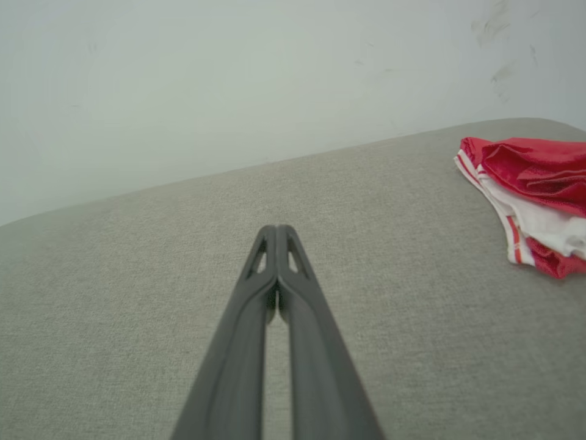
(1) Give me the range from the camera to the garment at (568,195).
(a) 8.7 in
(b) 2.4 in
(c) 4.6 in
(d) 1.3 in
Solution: (a) 8.7 in
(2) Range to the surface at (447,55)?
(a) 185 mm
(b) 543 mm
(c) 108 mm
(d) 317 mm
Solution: (b) 543 mm
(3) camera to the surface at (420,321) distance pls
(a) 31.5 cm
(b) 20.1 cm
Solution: (b) 20.1 cm
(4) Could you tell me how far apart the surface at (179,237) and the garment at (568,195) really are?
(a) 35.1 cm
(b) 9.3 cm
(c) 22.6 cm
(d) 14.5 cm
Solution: (a) 35.1 cm
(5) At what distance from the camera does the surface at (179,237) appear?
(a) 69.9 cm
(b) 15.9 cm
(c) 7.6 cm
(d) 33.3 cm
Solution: (d) 33.3 cm
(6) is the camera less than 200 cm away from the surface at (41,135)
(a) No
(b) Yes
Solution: (b) Yes
